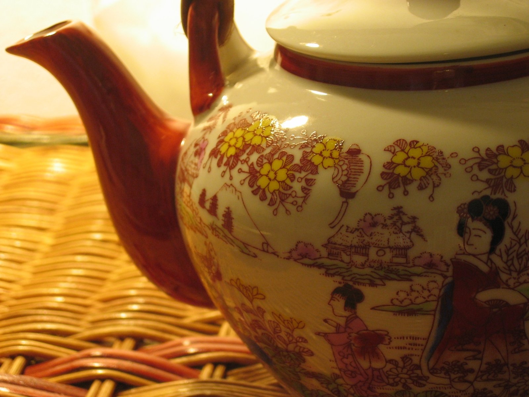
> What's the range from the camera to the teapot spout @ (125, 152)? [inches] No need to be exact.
9 in
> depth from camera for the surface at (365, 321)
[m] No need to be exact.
0.19 m
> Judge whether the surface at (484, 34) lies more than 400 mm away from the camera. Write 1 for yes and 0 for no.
0
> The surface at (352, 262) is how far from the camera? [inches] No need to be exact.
7 in
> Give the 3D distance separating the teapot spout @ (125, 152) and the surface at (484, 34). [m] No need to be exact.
0.10 m
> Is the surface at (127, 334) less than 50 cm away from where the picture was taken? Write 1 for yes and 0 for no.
1
